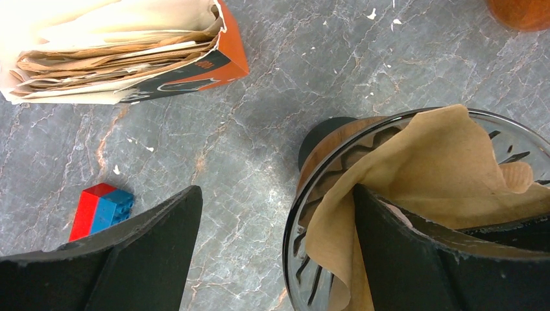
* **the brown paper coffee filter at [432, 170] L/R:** right
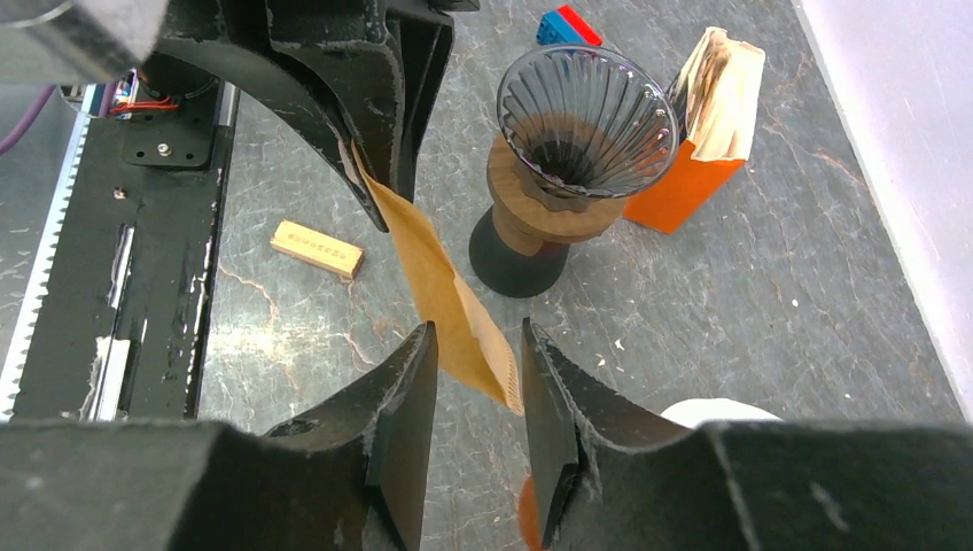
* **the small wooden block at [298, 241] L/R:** left
